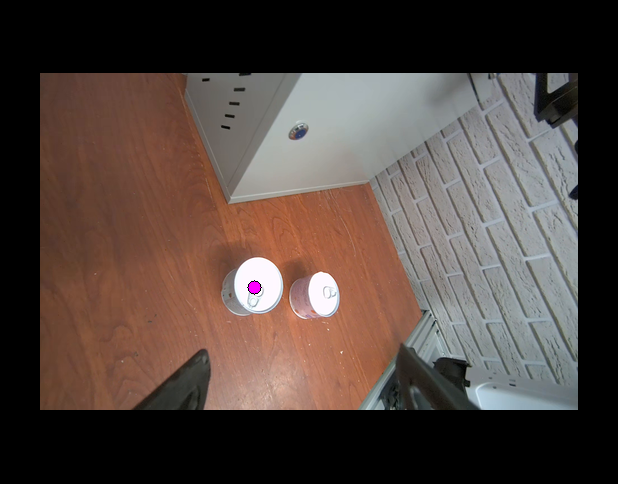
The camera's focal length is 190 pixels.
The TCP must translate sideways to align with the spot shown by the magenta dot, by 2.7 inches left.
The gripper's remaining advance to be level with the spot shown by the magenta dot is 6.2 inches.
